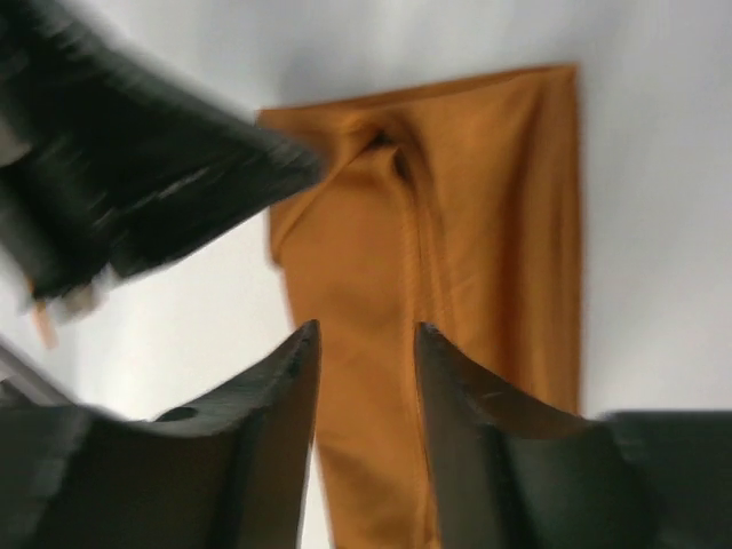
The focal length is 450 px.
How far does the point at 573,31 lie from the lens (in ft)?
0.578

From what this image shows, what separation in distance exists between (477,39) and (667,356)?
16.2 cm

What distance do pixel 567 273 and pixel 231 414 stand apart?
170mm

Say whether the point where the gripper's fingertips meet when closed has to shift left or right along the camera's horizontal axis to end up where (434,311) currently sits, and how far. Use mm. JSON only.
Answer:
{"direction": "right", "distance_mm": 36}

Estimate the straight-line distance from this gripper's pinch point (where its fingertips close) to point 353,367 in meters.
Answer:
0.128

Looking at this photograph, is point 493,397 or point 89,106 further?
point 89,106

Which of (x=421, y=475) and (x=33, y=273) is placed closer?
(x=33, y=273)

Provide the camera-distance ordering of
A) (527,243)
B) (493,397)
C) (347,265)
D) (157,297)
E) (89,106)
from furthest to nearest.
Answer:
(157,297) → (347,265) → (527,243) → (89,106) → (493,397)

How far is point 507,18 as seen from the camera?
0.186 m

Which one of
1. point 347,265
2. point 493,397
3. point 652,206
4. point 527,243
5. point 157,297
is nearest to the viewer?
point 493,397

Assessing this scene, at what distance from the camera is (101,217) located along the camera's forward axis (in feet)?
0.483

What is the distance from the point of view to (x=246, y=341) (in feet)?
1.006

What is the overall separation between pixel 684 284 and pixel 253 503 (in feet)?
0.624

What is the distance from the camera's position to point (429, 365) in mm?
114

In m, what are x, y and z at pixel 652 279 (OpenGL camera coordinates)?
(0.121, -0.005, -0.187)

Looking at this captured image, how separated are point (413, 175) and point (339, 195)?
4.4 cm

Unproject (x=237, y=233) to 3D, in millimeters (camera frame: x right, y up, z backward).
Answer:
(-84, 23, -286)

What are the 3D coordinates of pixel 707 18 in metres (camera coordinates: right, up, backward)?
(0.120, 0.088, -0.157)

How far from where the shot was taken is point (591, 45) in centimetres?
17.4

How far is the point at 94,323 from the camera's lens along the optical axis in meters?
0.390

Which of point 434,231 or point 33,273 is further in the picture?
point 434,231

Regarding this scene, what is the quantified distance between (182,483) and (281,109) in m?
0.229

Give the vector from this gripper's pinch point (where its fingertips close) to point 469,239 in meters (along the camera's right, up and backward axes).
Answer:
(0.050, 0.032, -0.068)

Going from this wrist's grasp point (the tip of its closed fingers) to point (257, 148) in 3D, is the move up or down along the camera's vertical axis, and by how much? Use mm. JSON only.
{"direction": "up", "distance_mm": 64}

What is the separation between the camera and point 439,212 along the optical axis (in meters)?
0.221

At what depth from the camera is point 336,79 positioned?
0.229 m

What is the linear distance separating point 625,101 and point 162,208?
0.598ft
